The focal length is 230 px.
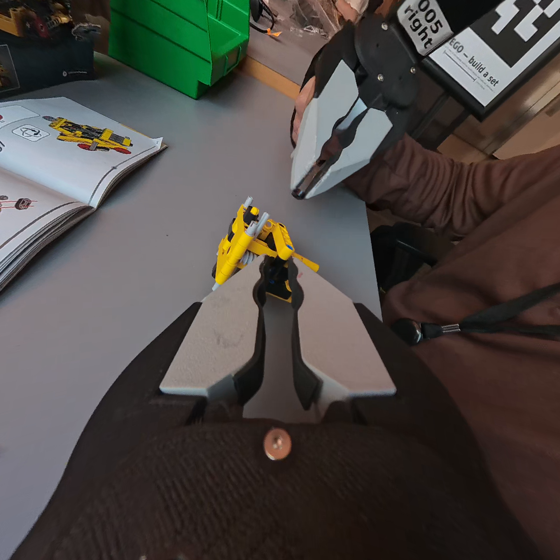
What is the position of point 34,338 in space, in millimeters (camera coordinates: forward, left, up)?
(127, 133, -32)

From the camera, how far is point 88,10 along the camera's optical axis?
253 millimetres

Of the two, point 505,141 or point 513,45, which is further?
point 505,141

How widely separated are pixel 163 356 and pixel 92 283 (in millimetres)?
119

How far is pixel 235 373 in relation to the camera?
0.07 metres

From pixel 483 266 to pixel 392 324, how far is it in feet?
0.39

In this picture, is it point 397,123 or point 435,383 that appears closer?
point 435,383

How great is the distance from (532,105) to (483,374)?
5824mm

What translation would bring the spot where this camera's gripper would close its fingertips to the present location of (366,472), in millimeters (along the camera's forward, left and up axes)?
(-106, -17, -52)

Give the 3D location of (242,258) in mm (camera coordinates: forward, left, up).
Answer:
(157, 25, 14)

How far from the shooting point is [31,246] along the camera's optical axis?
0.14 m

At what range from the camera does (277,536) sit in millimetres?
39

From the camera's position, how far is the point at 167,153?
0.815ft

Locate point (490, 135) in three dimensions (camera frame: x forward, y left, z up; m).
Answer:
(4.030, -3.604, 2.484)

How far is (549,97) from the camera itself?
354.6 centimetres

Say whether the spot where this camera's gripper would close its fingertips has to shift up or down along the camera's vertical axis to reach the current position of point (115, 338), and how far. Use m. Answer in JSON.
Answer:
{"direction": "down", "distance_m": 0.050}

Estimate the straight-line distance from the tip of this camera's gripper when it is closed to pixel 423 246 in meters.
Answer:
0.41

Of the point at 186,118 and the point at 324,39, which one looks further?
the point at 324,39

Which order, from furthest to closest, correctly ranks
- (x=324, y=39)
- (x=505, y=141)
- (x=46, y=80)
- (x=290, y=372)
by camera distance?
(x=505, y=141)
(x=324, y=39)
(x=46, y=80)
(x=290, y=372)

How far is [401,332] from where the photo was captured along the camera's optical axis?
268 millimetres

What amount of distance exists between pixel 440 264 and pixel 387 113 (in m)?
0.24

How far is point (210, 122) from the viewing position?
313 millimetres

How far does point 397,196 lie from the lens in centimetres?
35.7

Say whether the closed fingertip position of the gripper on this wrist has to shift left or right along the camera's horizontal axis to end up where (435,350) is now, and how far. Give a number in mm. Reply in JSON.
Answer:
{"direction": "right", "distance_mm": 160}

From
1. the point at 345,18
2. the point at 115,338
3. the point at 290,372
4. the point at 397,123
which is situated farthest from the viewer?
the point at 345,18

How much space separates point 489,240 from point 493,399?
0.19 m

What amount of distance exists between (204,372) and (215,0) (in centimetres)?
57.8
